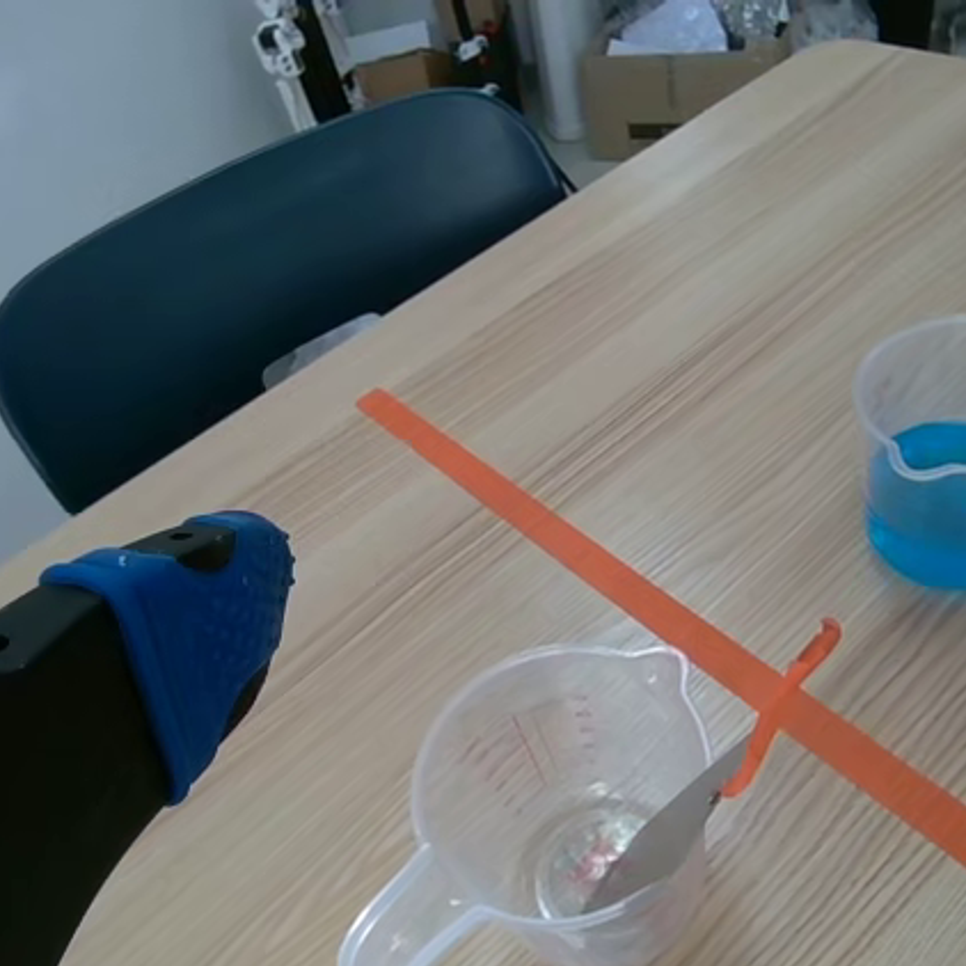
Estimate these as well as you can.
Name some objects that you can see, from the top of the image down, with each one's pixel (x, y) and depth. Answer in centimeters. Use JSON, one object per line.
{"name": "cardboard box", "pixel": [392, 78], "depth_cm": 221.4}
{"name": "cardboard box", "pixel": [630, 101], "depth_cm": 214.4}
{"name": "knife with orange handle", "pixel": [667, 838], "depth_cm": 26.0}

